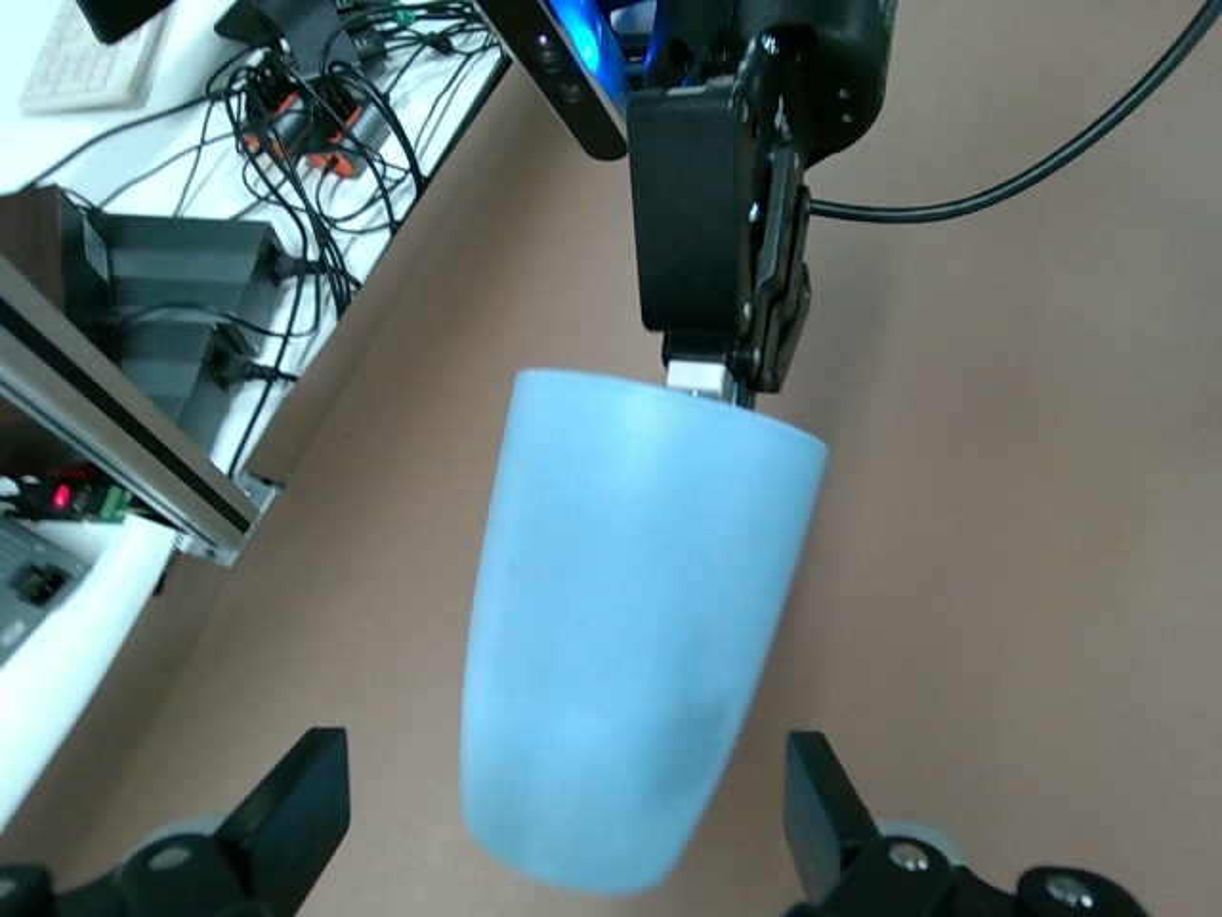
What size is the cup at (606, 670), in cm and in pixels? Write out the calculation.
Real size ≈ 15.2 cm
Edge pixels: (552, 883), (678, 392)
Size in the image = √((678 − 552)² + (883 − 392)²) = 507 px
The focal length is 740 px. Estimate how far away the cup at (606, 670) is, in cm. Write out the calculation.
Depth = focal length × real size ÷ size in the image = 740 × 15.2 ÷ 507 = 22.2 cm
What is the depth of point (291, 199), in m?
0.757
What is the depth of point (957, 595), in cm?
54.1
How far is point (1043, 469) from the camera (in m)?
0.577
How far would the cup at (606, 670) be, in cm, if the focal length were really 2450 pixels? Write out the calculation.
Depth = focal length × real size ÷ size in the image = 2450 × 15.2 ÷ 507 = 73.5 cm
